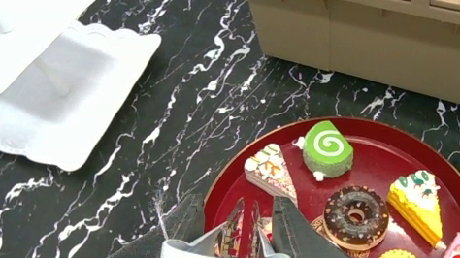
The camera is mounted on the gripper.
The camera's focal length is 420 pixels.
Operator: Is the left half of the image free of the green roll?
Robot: yes
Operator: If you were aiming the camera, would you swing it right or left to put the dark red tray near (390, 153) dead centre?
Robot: right
